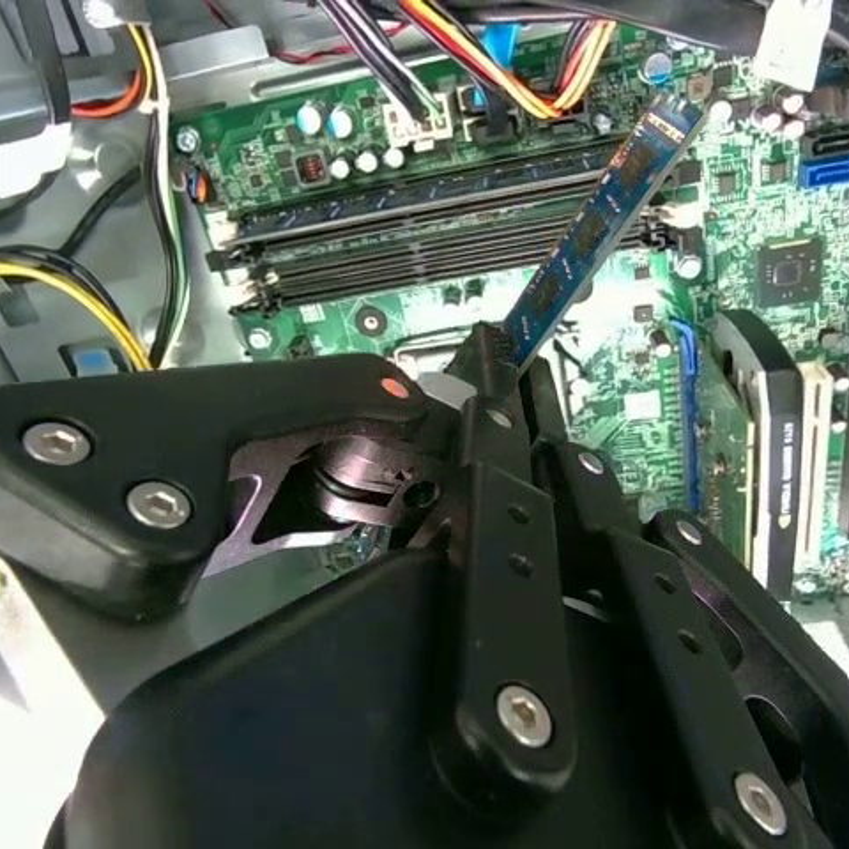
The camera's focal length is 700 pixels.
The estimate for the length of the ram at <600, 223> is 6cm.
